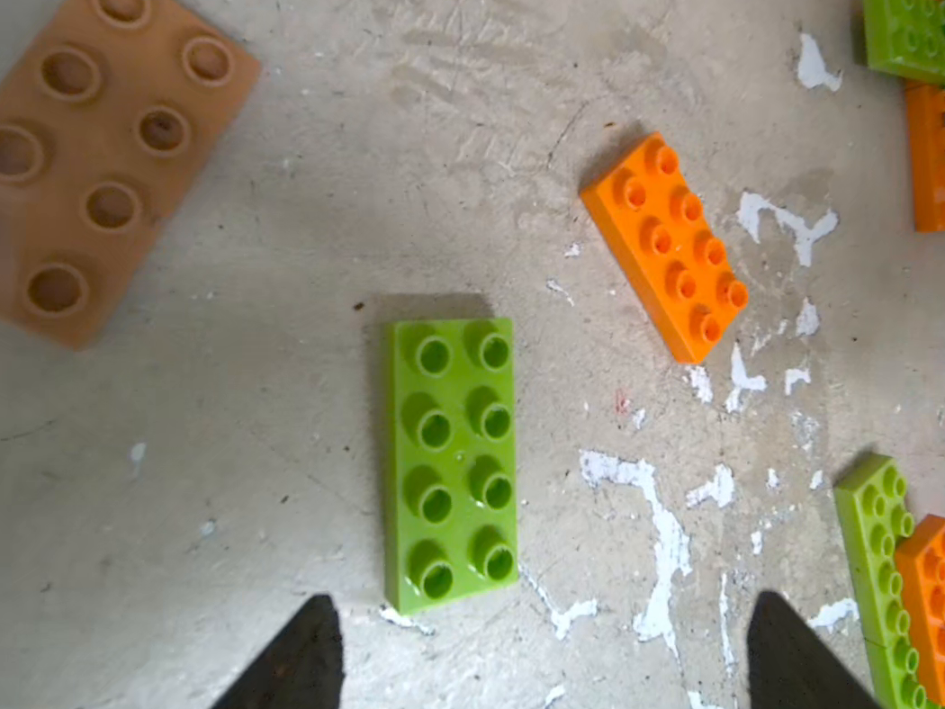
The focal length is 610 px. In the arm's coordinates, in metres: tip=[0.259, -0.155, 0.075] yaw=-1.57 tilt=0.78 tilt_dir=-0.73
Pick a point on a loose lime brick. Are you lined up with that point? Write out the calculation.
Loose lime brick: at (453, 460)
Spot straight below the gripper: (422, 537)
Error right in the picture ≈ 0.008 m
Error up in the picture ≈ 0.016 m
Picture right, in the arm's axes = (cos(yaw), sin(yaw)) = (cos(-1.57), sin(-1.57)) = (0.001, -1.000)
Picture up, in the arm's axes = (-sin(yaw), cos(yaw)) = (1.000, 0.001)
Move = error right × picture right + error up × picture up = 0.008 × (0.001, -1.000) + 0.016 × (1.000, 0.001) = (0.016, -0.008) m
Target = tip + move = (0.259, -0.155) + (0.016, -0.008) = (0.275, -0.163) m
Length of the move = √(0.016² + (-0.008)²) = 0.018 m
Lined up (within 0.02 m)? 0.018 < 0.02, so yes
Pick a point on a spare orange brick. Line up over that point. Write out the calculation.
Spare orange brick: at (669, 248)
Spot straight below the gripper: (422, 537)
Error right in the picture ≈ 0.075 m
Error up in the picture ≈ 0.068 m
Picture right, in the arm's axes = (cos(yaw), sin(yaw)) = (cos(-1.57), sin(-1.57)) = (0.001, -1.000)
Picture up, in the arm's axes = (-sin(yaw), cos(yaw)) = (1.000, 0.001)
Move = error right × picture right + error up × picture up = 0.075 × (0.001, -1.000) + 0.068 × (1.000, 0.001) = (0.068, -0.075) m
Target = tip + move = (0.259, -0.155) + (0.068, -0.075) = (0.327, -0.230) m
Length of the move = √(0.068² + (-0.075)²) = 0.101 m
Lined up before the move (within 0.02 m)? 0.101 ≥ 0.02, so no
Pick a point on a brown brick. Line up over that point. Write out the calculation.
Brown brick: at (66, 149)
Spot straight below the gripper: (422, 537)
Error right in the picture ≈ -0.069 m
Error up in the picture ≈ 0.075 m
Picture right, in the arm's axes = (cos(yaw), sin(yaw)) = (cos(-1.57), sin(-1.57)) = (0.001, -1.000)
Picture up, in the arm's axes = (-sin(yaw), cos(yaw)) = (1.000, 0.001)
Move = error right × picture right + error up × picture up = -0.069 × (0.001, -1.000) + 0.075 × (1.000, 0.001) = (0.075, 0.069) m
Target = tip + move = (0.259, -0.155) + (0.075, 0.069) = (0.334, -0.086) m
Length of the move = √(0.075² + 0.069²) = 0.102 m
Lined up before the move (within 0.02 m)? 0.102 ≥ 0.02, so no
